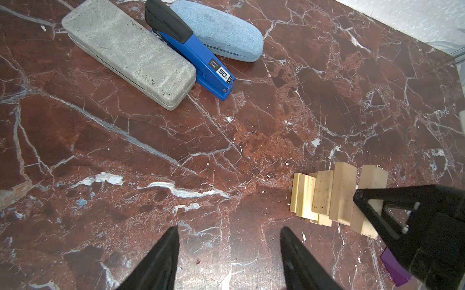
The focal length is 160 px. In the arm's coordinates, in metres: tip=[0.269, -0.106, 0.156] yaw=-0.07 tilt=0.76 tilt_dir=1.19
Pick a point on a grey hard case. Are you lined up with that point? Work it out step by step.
Grey hard case: pixel (128, 52)
Where the gripper would land if lowered straight down: (200, 209)
Gap right in the picture ≈ -0.105 m
Gap up in the picture ≈ 0.189 m
Picture right, in the arm's axes = (cos(yaw), sin(yaw)) = (cos(-0.07), sin(-0.07)) = (0.998, -0.070)
Picture up, in the arm's axes = (-sin(yaw), cos(yaw)) = (0.070, 0.998)
Move = gap right × picture right + gap up × picture up = -0.105 × (0.998, -0.070) + 0.189 × (0.070, 0.998) = (-0.092, 0.196) m
Target = tip + move = (0.269, -0.106) + (-0.092, 0.196) = (0.177, 0.090) m
Distance to move = √((-0.092)² + 0.196²) = 0.217 m
Lined up (within 0.02 m)? 0.217 ≥ 0.02, so no
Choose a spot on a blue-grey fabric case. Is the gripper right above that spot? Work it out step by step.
Blue-grey fabric case: pixel (218, 30)
Where the gripper would land if lowered straight down: (200, 209)
Gap right in the picture ≈ 0.012 m
Gap up in the picture ≈ 0.253 m
Picture right, in the arm's axes = (cos(yaw), sin(yaw)) = (cos(-0.07), sin(-0.07)) = (0.998, -0.070)
Picture up, in the arm's axes = (-sin(yaw), cos(yaw)) = (0.070, 0.998)
Move = gap right × picture right + gap up × picture up = 0.012 × (0.998, -0.070) + 0.253 × (0.070, 0.998) = (0.030, 0.252) m
Target = tip + move = (0.269, -0.106) + (0.030, 0.252) = (0.299, 0.146) m
Distance to move = √(0.030² + 0.252²) = 0.254 m
Lined up (within 0.02 m)? 0.254 ≥ 0.02, so no
